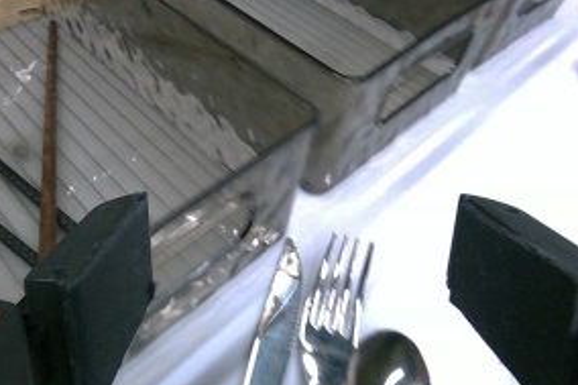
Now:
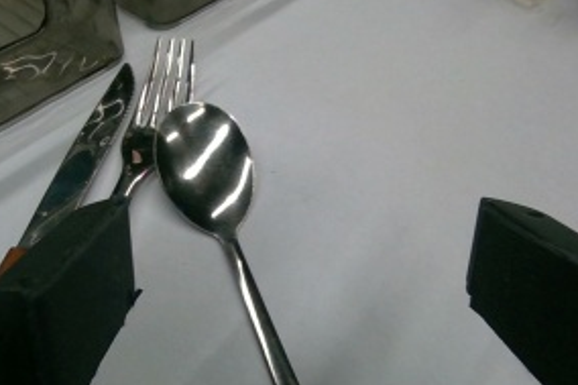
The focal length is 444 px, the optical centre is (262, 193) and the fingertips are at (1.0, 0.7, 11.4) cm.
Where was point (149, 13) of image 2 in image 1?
[308, 178]
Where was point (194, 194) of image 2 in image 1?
out of view
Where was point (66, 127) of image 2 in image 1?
[241, 319]
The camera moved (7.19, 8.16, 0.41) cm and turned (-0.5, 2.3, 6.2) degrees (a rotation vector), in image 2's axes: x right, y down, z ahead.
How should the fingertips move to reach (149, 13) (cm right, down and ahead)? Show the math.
Match in image 1: (308, 178)
Lens distortion: small
With the camera's turn undone = (308, 178) rotated by (0.5, -2.3, -6.2) degrees = (288, 170)
Shift in y = 170 − 13 = 157 px
Pixels from centre = 170 − 193 = -23 px
Depth = (focal length × move down − pixels from centre × move ahead) ÷ shift = (444 × 8.16 − (-23) × 0.41) ÷ 157 = (3623.04 − (-9.43)) ÷ 157 = 3632.47 ÷ 157 = 23.1 cm
Right of the camera = (x − centre x) × depth ÷ focal length = (149 − 262) × 23.1 ÷ 444 = -5.9 cm
Down from the camera = (y − centre y) × depth ÷ focal length = (13 − 193) × 23.1 ÷ 444 = -9.4 cm
From the fingertips = (right, down, depth) − fingertips = (-5.9, -9.4, 23.1) − (1.0, 0.7, 11.4) = (-6.9, -10.1, 11.7) cm
Would closing now pinch that exact spot? no
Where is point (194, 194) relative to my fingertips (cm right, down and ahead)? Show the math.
Match in image 1: out of view, so can't triangulate
Depth ≈ 15.7 cm
Right of the camera = (x − centre x) × depth ÷ focal length = (194 − 262) × 15.7 ÷ 444 = -2.4 cm
Down from the camera = (y − centre y) × depth ÷ focal length = (194 − 193) × 15.7 ÷ 444 = 0.0 cm
From the fingertips = (right, down, depth) − fingertips = (-2.4, 0.0, 15.7) − (1.0, 0.7, 11.4) = (-3.4, -0.7, 4.3) cm
Would closing now pinch that exact spot? no
